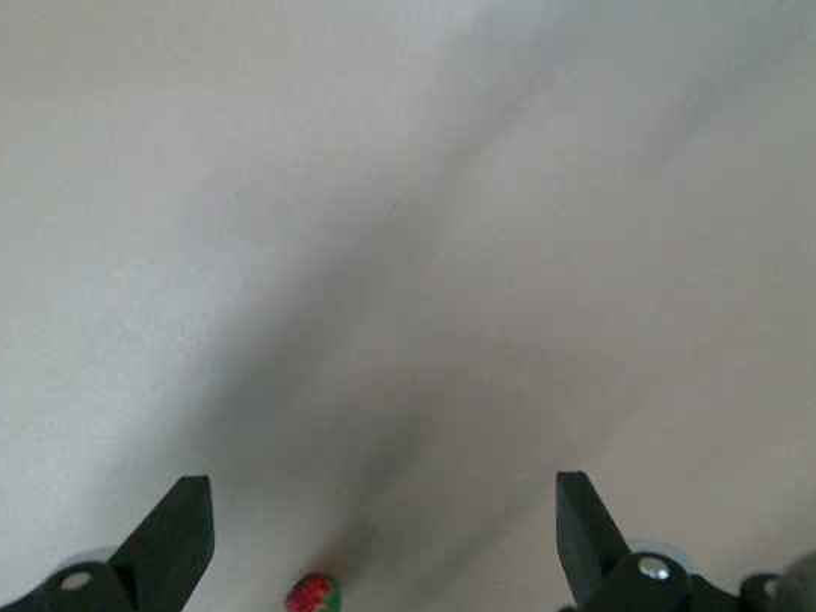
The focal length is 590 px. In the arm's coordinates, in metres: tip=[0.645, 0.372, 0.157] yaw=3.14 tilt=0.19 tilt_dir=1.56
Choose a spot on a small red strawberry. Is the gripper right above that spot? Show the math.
Small red strawberry: at (315, 597)
Spot straight below the gripper: (400, 291)
Error right in the picture ≈ -0.056 m
Error up in the picture ≈ -0.185 m
Picture right, in the arm's axes = (cos(yaw), sin(yaw)) = (cos(3.14), sin(3.14)) = (-1.000, 0.002)
Picture up, in the arm's axes = (-sin(yaw), cos(yaw)) = (-0.002, -1.000)
Move = error right × picture right + error up × picture up = -0.056 × (-1.000, 0.002) + (-0.185) × (-0.002, -1.000) = (0.056, 0.185) m
New position = tip + move = (0.645, 0.372) + (0.056, 0.185) = (0.701, 0.557) m
Distance to move = √(0.056² + 0.185²) = 0.193 m
Lined up (within 0.02 m)? 0.193 ≥ 0.02, so no
